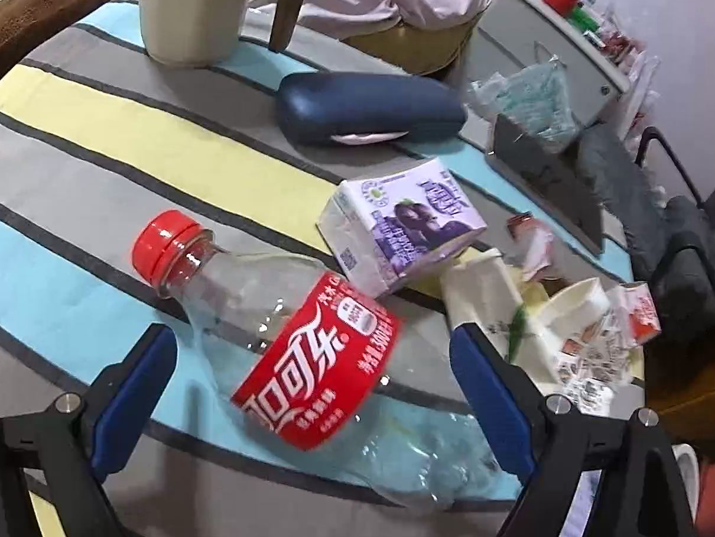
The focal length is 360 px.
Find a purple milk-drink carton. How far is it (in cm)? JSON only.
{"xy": [390, 230], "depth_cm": 14.8}
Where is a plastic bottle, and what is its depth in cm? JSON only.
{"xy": [423, 458], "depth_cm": 13.6}
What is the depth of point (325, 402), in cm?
9.0
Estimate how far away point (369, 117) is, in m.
0.21
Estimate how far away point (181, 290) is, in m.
0.12
